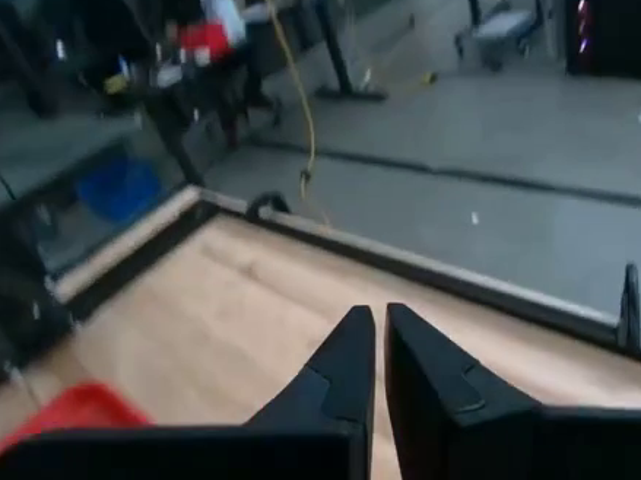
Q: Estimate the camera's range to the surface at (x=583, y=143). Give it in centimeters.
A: About 212.6 centimeters.
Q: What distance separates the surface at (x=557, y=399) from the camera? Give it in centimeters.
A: About 41.5 centimeters.
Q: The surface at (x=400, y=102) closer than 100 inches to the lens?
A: Nope.
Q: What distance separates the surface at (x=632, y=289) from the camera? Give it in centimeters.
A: About 42.5 centimeters.
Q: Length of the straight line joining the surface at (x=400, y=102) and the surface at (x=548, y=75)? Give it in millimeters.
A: About 905 millimeters.
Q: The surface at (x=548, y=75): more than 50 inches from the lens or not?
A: Yep.
